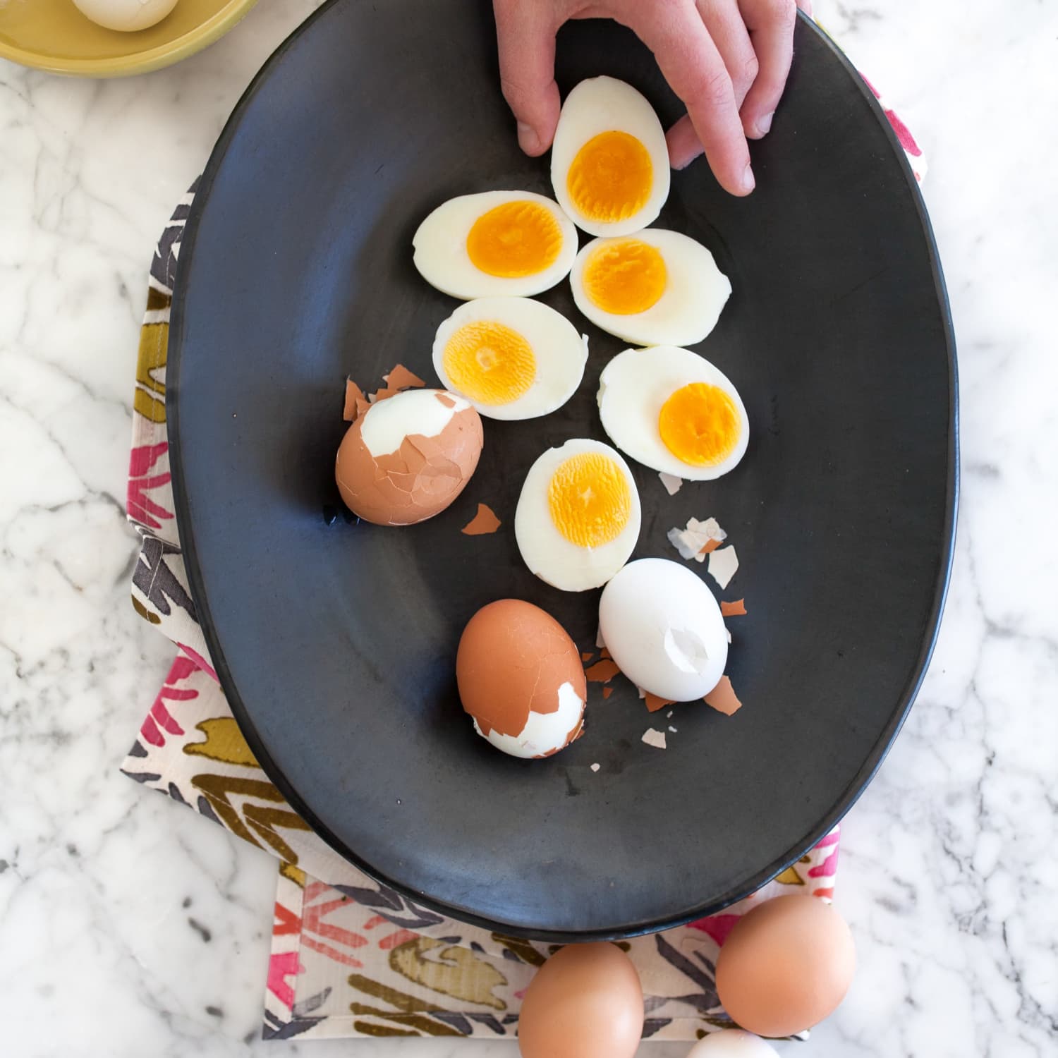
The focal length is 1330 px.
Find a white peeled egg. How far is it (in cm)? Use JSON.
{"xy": [494, 245], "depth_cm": 47.1}
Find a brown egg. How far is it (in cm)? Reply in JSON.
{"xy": [520, 678], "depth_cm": 43.5}
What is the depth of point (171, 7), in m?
0.467
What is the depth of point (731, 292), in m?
0.483
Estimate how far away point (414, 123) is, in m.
0.470
